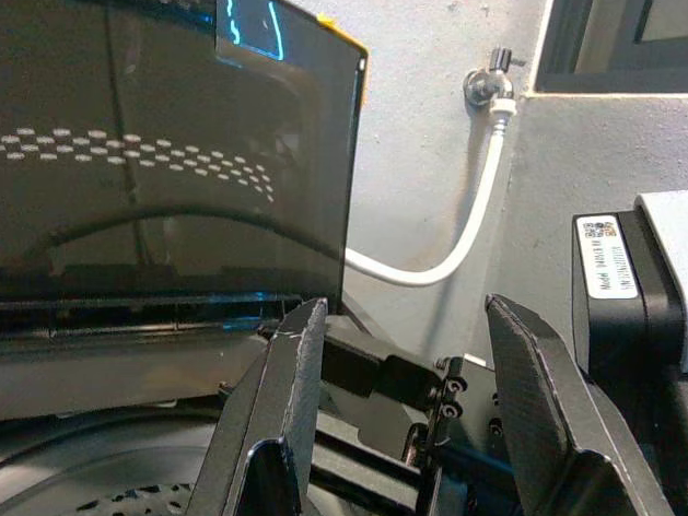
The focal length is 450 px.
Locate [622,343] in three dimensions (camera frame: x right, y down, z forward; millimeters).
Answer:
(63, 19, 99)

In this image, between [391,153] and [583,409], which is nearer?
[583,409]

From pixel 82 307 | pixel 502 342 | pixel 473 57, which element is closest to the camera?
pixel 502 342

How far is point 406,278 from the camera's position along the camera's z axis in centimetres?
49.1

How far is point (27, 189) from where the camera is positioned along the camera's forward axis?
0.35m

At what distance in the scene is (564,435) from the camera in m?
0.07

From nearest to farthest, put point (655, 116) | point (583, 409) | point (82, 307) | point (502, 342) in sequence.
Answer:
point (583, 409)
point (502, 342)
point (82, 307)
point (655, 116)

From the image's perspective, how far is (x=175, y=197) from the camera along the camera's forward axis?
0.40m

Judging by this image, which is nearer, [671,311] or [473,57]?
[671,311]

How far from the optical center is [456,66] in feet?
2.21

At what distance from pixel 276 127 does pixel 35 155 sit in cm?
19.7

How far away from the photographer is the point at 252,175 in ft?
1.39

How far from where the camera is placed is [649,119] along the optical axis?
1.836 feet

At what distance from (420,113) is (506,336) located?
634 mm

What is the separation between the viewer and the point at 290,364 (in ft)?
0.27

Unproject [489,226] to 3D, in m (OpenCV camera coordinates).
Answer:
(0.258, -0.056, 0.784)

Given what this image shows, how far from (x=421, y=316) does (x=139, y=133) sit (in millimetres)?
567

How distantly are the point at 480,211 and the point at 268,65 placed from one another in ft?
1.10

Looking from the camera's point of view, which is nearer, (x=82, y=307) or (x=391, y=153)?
(x=82, y=307)

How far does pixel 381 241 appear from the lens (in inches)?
28.58

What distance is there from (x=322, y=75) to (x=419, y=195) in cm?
34.4

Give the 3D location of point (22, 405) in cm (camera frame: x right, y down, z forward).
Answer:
(-27.5, 12.6, 37.9)

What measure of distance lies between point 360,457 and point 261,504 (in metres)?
0.06
